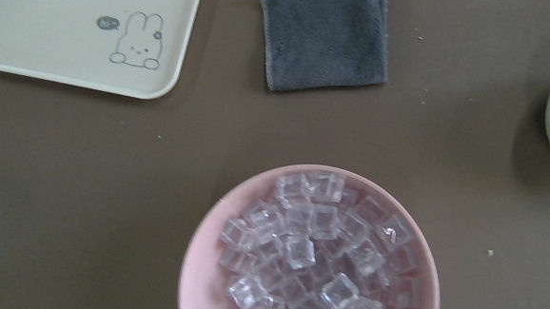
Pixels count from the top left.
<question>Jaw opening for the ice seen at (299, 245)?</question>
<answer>23 millimeters.</answer>
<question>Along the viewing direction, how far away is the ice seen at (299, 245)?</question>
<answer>371 millimeters.</answer>
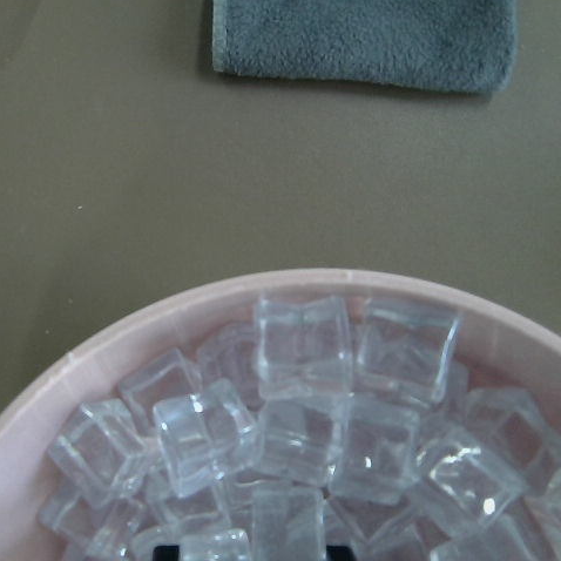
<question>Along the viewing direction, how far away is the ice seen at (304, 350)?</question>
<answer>144 millimeters.</answer>
